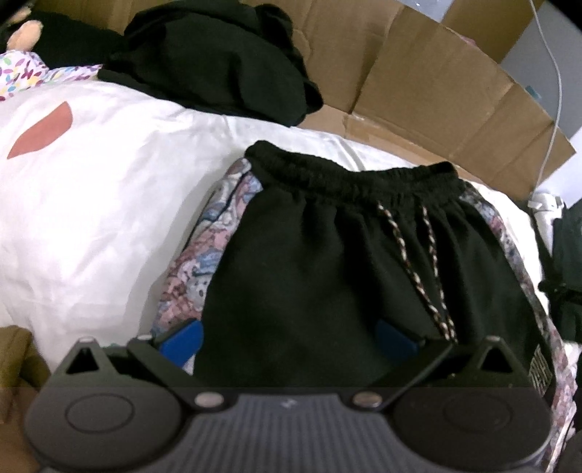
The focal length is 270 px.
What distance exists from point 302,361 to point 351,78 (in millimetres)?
393

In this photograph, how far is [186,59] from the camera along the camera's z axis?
0.224 m

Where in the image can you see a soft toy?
(22,32)

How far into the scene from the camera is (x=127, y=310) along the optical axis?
0.561 feet

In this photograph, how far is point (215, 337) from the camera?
6.86 inches

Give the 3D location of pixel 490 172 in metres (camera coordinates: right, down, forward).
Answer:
(0.401, -0.167, 0.406)

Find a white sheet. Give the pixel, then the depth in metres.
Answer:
(108, 218), 0.186 metres

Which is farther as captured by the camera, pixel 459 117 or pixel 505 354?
pixel 459 117

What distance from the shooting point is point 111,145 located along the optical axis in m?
0.197

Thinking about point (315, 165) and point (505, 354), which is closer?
point (505, 354)

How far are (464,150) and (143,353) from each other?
0.534m

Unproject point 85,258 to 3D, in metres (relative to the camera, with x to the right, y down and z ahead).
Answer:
(-0.160, 0.002, 0.168)

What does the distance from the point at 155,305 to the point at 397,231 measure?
0.690ft

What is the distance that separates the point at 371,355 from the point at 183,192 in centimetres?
21.0

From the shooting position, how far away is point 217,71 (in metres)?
0.243

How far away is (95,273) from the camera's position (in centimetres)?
16.9

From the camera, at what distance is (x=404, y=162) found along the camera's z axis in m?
0.344

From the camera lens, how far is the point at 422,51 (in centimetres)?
26.3

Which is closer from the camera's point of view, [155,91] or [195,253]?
[195,253]
